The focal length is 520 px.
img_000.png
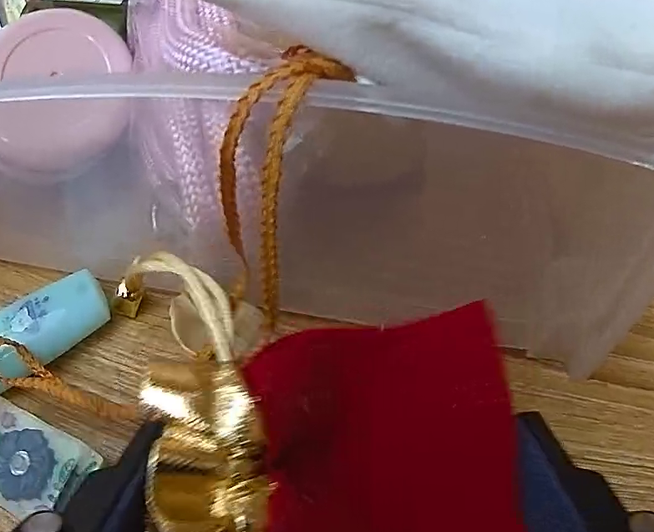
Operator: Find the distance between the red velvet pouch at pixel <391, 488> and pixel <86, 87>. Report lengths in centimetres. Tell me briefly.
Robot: Best guess: 9.7 centimetres.
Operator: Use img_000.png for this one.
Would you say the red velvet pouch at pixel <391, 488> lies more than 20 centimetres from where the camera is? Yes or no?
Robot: no
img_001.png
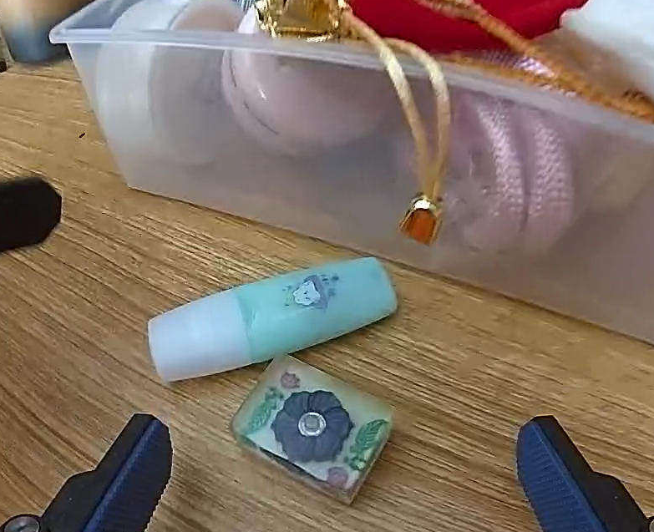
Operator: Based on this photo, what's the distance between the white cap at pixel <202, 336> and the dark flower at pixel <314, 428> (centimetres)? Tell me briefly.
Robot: Estimated: 4.0 centimetres.
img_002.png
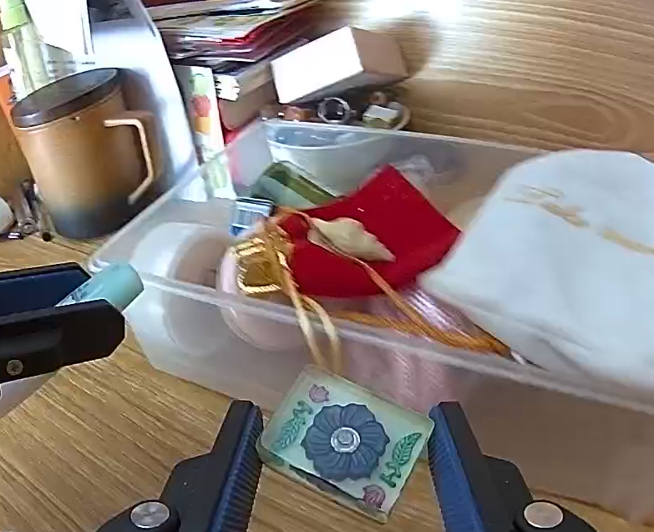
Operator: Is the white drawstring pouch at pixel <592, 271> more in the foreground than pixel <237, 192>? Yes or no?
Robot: yes
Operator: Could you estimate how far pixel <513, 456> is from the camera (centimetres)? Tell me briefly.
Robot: That's 17.4 centimetres.
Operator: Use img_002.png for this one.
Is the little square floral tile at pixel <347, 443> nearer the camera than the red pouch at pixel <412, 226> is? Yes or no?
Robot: yes
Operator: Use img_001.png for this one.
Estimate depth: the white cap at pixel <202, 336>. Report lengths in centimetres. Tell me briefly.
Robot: Maybe 13.6 centimetres.
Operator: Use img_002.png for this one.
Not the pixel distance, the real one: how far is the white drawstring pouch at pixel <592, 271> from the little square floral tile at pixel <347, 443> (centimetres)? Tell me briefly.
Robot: About 9.3 centimetres apart.
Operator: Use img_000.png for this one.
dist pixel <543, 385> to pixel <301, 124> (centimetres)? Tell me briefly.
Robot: Around 9.2 centimetres.
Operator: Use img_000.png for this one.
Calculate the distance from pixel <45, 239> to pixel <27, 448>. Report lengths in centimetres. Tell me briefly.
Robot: I get 6.5 centimetres.
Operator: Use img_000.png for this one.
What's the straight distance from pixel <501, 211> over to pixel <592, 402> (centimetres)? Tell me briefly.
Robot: It comes to 6.8 centimetres.
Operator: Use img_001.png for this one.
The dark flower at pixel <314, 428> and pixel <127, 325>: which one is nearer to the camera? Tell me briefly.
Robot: The dark flower at pixel <314, 428> sits closer.
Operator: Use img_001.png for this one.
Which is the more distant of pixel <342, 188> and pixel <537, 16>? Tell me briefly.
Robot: Pixel <342, 188>, it's more distant.
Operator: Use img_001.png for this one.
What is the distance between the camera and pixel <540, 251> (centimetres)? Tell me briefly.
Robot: I'd say 13.3 centimetres.
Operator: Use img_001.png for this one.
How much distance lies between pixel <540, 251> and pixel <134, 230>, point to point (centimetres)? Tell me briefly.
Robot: Approximately 13.8 centimetres.
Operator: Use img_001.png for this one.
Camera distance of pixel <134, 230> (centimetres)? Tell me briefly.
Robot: It's about 18.1 centimetres away.
